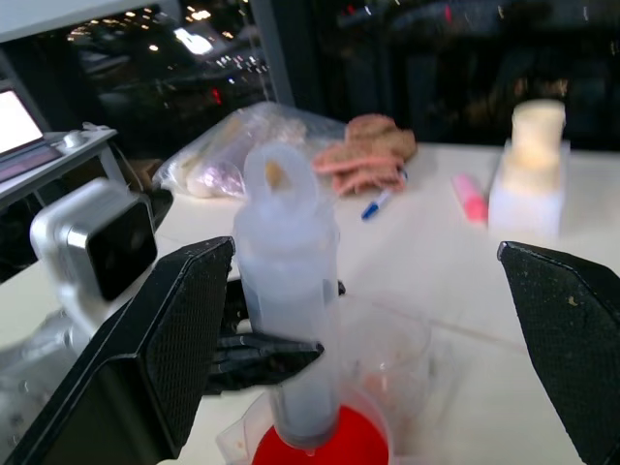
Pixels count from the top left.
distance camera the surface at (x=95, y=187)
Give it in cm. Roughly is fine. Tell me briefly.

17 cm, roughly.

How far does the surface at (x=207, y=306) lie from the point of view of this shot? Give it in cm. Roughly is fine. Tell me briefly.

I'd say 8 cm.

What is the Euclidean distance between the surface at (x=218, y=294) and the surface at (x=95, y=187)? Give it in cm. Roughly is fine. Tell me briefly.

~11 cm

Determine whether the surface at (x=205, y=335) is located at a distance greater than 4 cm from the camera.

Yes

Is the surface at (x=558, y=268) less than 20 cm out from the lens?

Yes

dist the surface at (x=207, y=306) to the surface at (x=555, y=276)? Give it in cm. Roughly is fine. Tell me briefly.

Around 7 cm.

